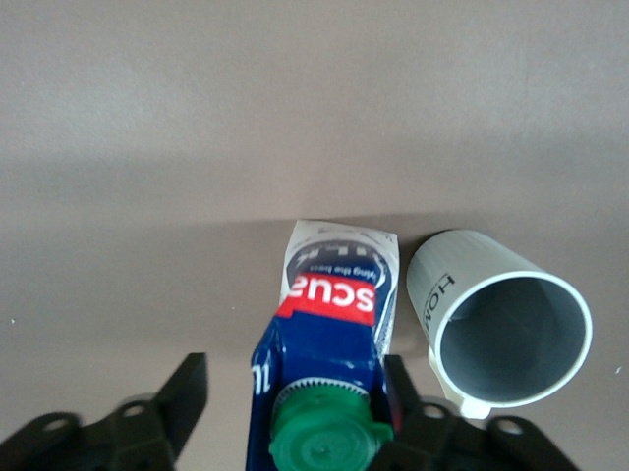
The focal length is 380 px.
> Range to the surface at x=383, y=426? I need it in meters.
It's 0.129 meters away.
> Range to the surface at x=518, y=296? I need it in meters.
It's 0.260 meters away.
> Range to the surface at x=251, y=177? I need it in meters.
It's 0.275 meters away.
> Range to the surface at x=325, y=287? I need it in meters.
It's 0.158 meters away.
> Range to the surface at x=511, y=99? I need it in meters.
It's 0.255 meters away.
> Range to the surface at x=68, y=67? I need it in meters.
It's 0.258 meters away.
